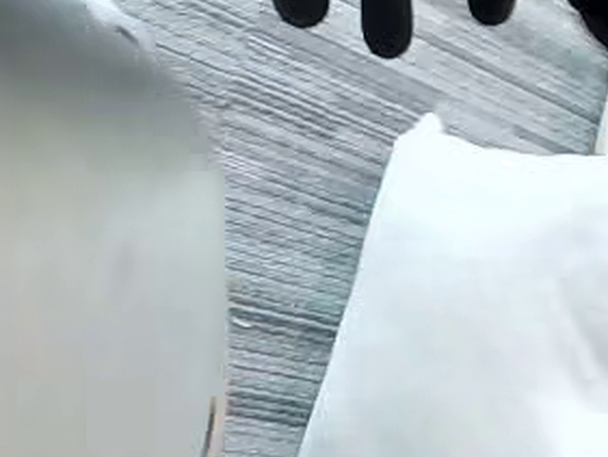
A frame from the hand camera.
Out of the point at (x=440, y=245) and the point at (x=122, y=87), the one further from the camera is the point at (x=440, y=245).
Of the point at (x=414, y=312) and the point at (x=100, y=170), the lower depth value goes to the point at (x=100, y=170).
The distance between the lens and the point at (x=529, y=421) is 41 centimeters.
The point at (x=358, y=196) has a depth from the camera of 65 centimeters.
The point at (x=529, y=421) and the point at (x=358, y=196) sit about 30 centimeters from each other.
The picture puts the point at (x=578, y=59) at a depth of 73 centimeters.
